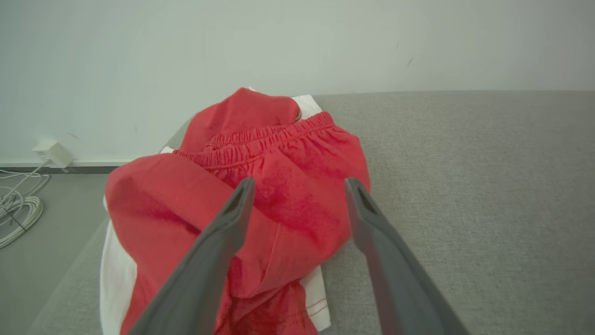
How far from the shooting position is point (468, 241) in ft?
0.577

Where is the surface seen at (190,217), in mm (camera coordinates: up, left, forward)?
(-24, 66, 133)

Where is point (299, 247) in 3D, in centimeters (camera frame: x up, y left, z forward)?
(-4.1, 0.0, 13.3)

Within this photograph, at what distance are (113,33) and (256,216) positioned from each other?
1.920 feet

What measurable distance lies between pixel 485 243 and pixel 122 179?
26.6 cm

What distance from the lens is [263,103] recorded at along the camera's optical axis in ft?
0.674

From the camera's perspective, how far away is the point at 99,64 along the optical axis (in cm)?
49.0

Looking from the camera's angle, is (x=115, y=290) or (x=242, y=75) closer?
(x=115, y=290)

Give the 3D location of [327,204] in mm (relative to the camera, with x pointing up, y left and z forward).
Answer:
(-17, -19, 148)

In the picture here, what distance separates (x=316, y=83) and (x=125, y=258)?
462 mm

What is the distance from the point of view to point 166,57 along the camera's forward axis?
0.476 metres

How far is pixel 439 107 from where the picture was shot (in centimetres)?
31.2

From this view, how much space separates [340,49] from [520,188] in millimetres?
384

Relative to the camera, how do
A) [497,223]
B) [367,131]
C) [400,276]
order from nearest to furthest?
1. [400,276]
2. [497,223]
3. [367,131]

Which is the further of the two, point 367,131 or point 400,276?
point 367,131

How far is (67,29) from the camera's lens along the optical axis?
43.8cm

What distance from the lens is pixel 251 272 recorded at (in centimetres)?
12.6

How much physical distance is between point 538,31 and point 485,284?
1.739 ft

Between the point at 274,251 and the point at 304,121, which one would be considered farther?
the point at 304,121

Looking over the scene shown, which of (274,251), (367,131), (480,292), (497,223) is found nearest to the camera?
(274,251)

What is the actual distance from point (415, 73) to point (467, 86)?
121 millimetres

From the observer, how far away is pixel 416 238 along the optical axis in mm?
181

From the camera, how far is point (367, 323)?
149mm
